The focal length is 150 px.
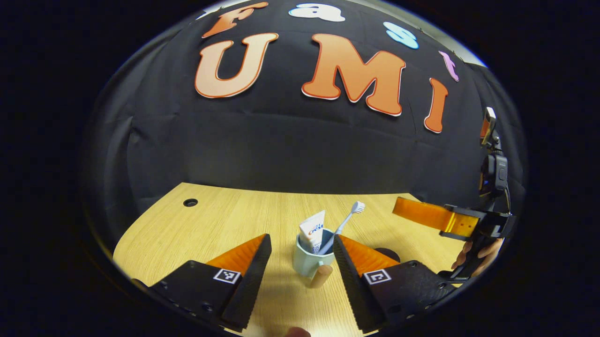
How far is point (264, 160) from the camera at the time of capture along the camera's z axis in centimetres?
51.5

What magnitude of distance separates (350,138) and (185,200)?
644mm

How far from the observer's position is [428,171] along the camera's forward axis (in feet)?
1.89

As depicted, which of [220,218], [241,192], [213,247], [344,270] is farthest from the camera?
[241,192]

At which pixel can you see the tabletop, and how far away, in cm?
[210,224], 34.1 cm

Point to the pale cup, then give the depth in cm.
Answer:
(309,261), 20.5 cm

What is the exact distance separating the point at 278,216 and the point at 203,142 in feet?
1.33

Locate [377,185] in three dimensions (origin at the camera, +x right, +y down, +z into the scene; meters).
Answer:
(0.337, 0.067, 0.596)

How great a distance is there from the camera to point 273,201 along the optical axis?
0.51 meters

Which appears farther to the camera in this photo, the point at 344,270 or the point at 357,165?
the point at 357,165

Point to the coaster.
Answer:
(391, 254)

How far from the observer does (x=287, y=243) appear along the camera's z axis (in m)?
0.33

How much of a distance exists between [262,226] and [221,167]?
0.994ft

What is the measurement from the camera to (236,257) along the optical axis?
9.1cm

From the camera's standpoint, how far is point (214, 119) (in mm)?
432

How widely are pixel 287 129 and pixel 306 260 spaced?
1.387ft

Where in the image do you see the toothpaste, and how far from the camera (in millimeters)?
(313,230), 194 millimeters

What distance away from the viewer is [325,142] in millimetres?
502

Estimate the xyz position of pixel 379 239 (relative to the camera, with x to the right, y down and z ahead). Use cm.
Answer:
(22.9, 22.3, 35.0)

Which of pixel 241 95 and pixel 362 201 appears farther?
pixel 362 201

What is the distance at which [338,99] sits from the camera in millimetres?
436
